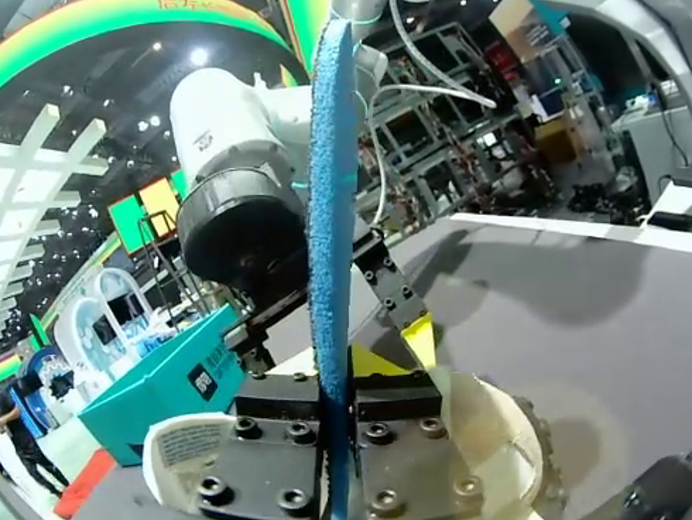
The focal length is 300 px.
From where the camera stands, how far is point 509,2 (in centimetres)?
323.7

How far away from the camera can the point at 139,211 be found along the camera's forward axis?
5670 mm

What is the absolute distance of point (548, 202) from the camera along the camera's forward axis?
225.8cm

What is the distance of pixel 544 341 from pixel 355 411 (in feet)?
0.750

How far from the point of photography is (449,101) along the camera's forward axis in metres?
2.134

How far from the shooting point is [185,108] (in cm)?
24.1

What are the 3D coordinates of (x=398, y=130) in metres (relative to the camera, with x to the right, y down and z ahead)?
(0.435, -1.056, 2.269)

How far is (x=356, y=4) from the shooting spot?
32.2cm

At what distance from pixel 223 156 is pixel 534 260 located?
15.36 inches

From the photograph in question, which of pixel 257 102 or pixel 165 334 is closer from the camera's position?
pixel 257 102

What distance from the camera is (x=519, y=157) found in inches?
90.49

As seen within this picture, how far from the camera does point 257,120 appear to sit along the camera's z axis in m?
0.245

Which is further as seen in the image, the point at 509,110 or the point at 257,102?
the point at 509,110

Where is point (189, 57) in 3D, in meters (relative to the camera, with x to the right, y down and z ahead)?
(-2.813, -3.511, 3.857)

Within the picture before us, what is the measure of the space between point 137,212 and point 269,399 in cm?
744.1

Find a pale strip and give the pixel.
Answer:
(616, 229)

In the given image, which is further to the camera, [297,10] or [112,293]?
[112,293]

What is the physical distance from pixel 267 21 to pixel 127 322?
647.6cm
